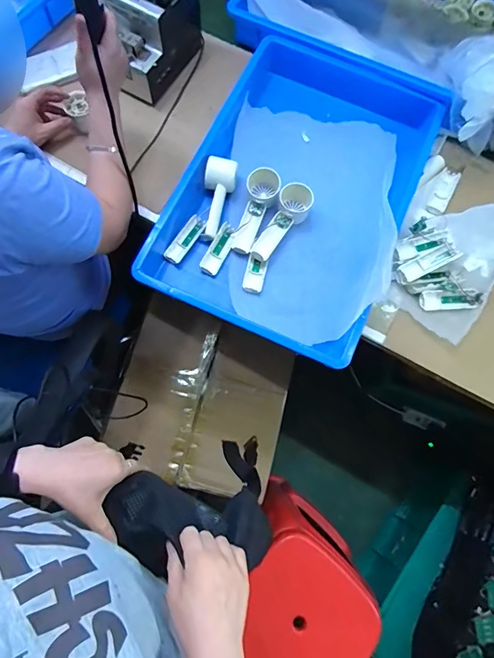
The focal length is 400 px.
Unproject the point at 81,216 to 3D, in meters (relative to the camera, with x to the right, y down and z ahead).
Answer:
(-0.231, -0.158, 0.543)

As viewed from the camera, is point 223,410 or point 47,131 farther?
point 223,410

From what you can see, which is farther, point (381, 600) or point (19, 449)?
point (381, 600)

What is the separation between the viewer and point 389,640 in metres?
1.030

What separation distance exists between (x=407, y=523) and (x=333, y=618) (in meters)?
0.536

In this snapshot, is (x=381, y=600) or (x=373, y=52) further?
(x=381, y=600)

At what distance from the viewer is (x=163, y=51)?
0.705 metres

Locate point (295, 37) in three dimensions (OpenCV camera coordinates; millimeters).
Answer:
(92, -566, 749)

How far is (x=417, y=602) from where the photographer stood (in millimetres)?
1050

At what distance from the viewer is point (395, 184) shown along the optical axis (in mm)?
714

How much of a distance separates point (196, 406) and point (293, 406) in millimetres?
505

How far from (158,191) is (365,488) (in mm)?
1123

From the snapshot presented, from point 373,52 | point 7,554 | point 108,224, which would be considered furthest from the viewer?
point 373,52

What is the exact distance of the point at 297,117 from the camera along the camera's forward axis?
0.774 m

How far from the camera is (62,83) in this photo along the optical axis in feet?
2.485

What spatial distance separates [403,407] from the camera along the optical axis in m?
1.350

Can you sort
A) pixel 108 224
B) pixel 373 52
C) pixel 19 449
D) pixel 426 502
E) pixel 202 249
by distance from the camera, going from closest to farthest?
1. pixel 19 449
2. pixel 108 224
3. pixel 202 249
4. pixel 373 52
5. pixel 426 502

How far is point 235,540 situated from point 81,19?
68.0 centimetres

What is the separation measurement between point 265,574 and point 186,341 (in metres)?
0.553

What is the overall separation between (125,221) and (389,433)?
1.102 meters

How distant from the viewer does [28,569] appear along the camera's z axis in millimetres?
250

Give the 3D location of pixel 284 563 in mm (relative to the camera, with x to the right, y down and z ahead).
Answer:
(75, 484, 867)

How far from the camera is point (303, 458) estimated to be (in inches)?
55.94
